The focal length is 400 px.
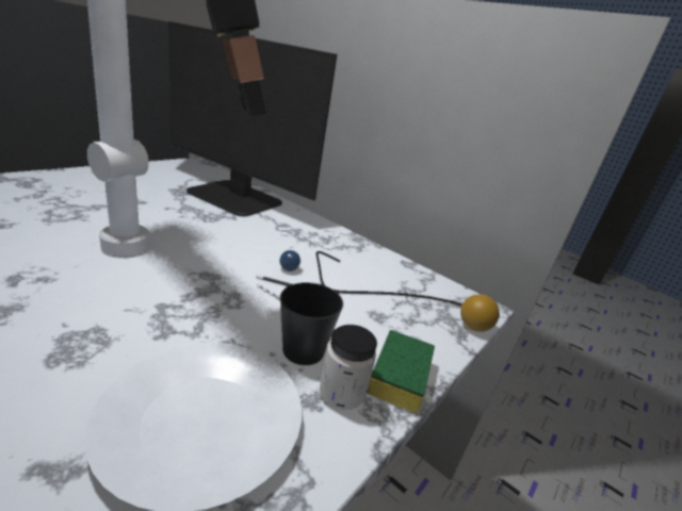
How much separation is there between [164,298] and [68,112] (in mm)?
1304

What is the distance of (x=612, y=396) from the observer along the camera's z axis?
5.751 ft

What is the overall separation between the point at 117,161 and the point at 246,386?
17.11 inches

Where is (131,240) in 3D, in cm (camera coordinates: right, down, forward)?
(-38.3, -2.8, 72.5)

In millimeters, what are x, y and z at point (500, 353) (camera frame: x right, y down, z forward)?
(417, 258, 1037)

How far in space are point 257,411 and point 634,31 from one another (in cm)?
89.5

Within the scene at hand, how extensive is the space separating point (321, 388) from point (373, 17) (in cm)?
94.6

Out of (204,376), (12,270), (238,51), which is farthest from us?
(12,270)

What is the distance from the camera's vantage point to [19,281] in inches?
24.44

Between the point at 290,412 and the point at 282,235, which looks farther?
the point at 282,235

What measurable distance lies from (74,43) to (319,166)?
3.952 ft

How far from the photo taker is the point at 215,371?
51.8 centimetres

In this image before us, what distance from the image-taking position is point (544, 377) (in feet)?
5.873

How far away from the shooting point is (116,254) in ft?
2.376

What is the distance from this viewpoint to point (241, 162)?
3.368ft

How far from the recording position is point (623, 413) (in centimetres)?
166.8

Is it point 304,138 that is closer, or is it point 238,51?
point 238,51

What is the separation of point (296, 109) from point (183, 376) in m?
0.626

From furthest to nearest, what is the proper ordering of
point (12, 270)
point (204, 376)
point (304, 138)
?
point (304, 138), point (12, 270), point (204, 376)

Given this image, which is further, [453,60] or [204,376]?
[453,60]

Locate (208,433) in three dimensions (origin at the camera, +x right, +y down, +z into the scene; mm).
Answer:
(-147, 198, 439)

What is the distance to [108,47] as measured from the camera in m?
0.586

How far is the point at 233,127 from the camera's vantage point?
1.003m
